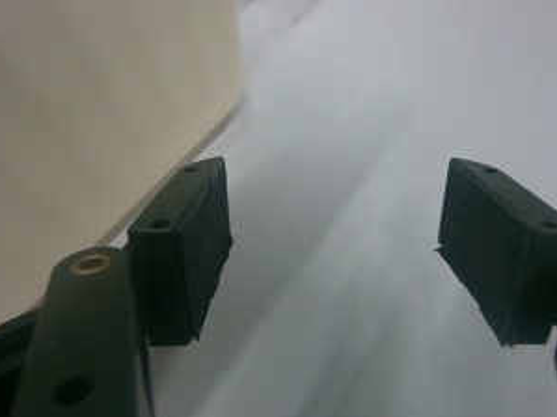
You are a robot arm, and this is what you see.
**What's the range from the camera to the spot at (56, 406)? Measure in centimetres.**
4.9 cm.

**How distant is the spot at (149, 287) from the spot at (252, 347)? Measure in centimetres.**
Close to 5.1 cm.

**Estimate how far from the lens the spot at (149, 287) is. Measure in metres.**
The camera is 0.077 m from the spot at (149, 287).

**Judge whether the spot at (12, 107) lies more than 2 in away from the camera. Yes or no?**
Yes.

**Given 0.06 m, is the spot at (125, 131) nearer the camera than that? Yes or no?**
No.

